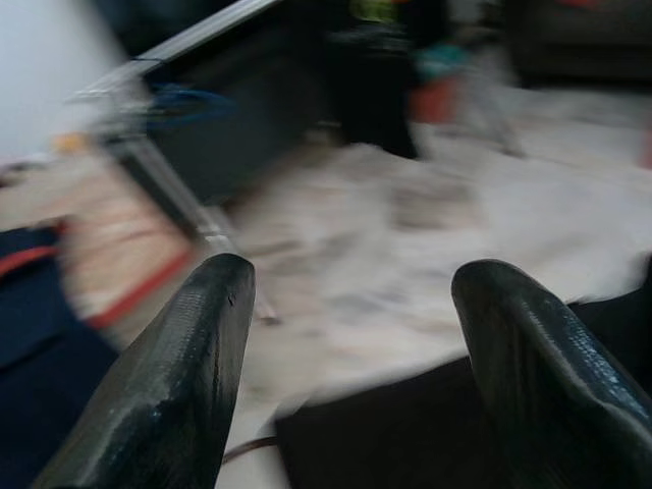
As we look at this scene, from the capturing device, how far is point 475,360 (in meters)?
0.09

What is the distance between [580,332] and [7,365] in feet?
1.65

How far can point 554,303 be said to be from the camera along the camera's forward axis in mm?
74

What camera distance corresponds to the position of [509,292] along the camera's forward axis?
7.9 centimetres

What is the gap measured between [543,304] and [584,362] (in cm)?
1.5

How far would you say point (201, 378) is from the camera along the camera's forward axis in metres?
0.06

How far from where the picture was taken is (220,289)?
77 millimetres

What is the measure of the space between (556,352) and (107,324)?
1.527 ft

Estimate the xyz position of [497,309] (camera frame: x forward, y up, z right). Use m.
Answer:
(0.079, -0.012, 0.032)

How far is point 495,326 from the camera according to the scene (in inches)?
3.15

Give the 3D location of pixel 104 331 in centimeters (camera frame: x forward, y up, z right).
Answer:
(43.3, -9.2, -24.0)

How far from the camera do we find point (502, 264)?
93 millimetres

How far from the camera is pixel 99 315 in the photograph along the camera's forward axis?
0.43 meters

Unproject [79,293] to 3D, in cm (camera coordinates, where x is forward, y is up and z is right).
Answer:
(46.0, -5.6, -28.2)

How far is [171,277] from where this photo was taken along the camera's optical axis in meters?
0.47
